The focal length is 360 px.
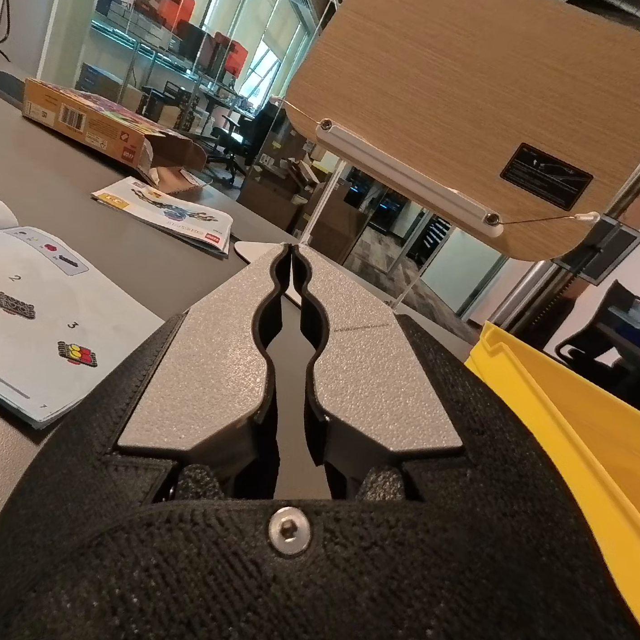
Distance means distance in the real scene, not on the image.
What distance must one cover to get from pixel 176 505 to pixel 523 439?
2.37 inches

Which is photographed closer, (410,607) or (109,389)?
(410,607)

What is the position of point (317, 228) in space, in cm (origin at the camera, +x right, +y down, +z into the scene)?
(-3.5, -74.2, 280.9)

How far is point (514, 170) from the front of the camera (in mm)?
355

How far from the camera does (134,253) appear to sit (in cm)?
28.6

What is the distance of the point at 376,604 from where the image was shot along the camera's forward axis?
4.9 centimetres

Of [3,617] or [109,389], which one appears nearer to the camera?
[3,617]

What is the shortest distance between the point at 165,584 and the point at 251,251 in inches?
15.75

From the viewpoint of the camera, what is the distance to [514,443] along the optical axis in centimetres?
7.1

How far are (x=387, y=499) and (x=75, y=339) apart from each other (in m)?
0.189

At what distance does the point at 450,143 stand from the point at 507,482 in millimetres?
376

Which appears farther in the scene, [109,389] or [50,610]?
[109,389]

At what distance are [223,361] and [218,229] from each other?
1.139ft

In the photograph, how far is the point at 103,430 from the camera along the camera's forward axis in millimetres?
68

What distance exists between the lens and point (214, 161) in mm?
4072

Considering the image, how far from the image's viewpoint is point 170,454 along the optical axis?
0.065m

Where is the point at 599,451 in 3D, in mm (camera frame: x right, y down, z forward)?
(196, 90, 288)

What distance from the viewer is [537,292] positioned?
2686 millimetres

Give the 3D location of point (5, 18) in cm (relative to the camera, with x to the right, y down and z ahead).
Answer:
(-237.3, -226.8, 229.3)

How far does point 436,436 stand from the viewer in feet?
0.234

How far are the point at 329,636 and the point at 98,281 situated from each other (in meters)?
0.241
